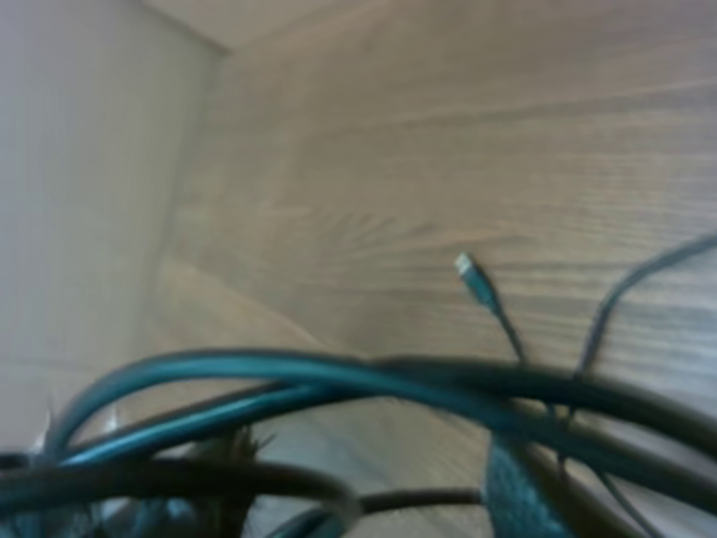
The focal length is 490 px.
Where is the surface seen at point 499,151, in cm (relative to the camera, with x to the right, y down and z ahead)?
(10.3, -8.5, 34.8)

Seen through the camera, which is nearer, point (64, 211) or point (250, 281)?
point (250, 281)

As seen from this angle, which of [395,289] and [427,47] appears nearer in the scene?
[395,289]

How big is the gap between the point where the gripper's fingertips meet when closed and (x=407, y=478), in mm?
280

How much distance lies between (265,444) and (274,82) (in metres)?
0.48

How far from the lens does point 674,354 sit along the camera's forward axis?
9.21 inches

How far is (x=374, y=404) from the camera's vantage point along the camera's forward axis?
390mm

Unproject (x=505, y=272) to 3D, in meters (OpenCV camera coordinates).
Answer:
(0.099, 0.002, 0.321)

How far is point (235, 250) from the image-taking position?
660mm

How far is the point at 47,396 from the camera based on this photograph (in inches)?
33.96

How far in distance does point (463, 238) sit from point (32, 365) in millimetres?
824

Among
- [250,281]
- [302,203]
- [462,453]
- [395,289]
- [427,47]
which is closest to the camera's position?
[462,453]

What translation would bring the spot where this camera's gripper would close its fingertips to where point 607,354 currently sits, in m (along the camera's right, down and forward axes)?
(0.132, 0.013, 0.164)

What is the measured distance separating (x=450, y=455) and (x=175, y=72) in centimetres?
83.7

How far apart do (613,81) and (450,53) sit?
16.2cm

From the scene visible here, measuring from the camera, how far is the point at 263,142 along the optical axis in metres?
0.67

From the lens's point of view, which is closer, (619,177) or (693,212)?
(693,212)

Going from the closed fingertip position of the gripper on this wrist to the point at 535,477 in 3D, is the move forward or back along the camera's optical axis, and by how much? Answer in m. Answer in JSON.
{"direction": "back", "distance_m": 0.024}

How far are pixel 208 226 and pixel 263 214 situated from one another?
0.18 m

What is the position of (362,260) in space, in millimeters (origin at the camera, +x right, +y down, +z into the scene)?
(4, -8, 443)

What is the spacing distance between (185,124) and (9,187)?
30.0 cm

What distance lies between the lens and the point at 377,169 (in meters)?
0.46

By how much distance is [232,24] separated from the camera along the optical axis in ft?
2.51

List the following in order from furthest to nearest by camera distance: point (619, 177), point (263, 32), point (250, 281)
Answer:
point (263, 32), point (250, 281), point (619, 177)

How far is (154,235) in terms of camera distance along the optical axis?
2.998 ft

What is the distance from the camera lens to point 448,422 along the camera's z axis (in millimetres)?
331

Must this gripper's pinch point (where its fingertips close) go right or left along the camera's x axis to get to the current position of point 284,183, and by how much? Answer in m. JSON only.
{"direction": "left", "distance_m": 0.093}
